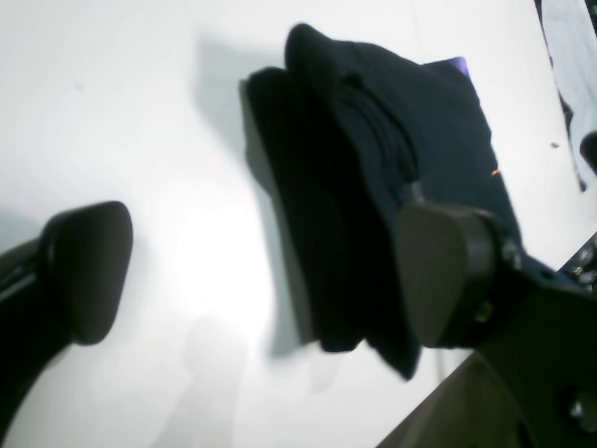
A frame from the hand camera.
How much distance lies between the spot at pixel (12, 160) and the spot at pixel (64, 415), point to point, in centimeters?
Around 10.1 centimeters.

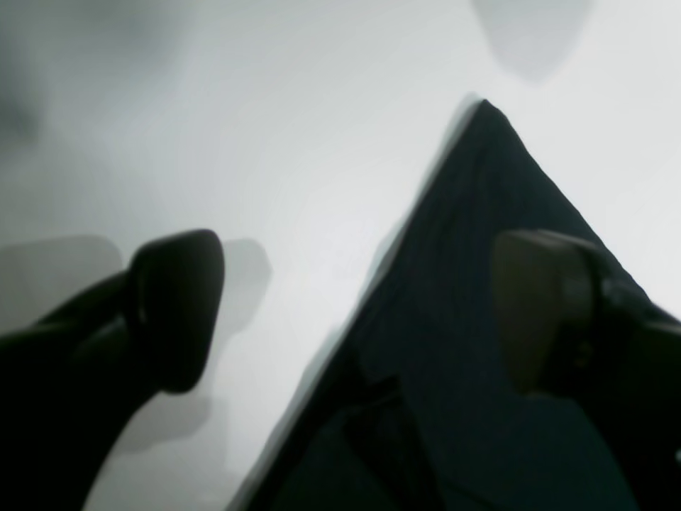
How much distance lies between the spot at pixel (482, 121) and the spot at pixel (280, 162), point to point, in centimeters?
Around 14.6 centimeters.

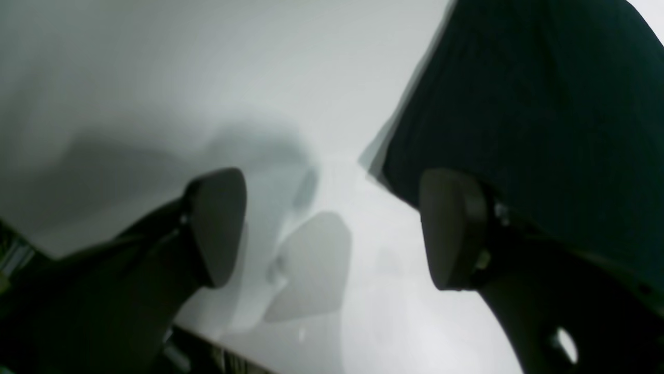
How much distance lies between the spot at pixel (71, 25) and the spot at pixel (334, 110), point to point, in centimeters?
Around 15.9 centimeters.

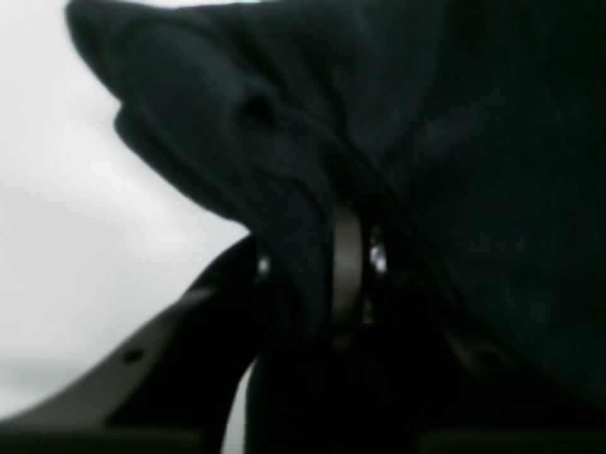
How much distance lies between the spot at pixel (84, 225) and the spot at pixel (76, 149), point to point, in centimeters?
Around 2.7 centimeters.

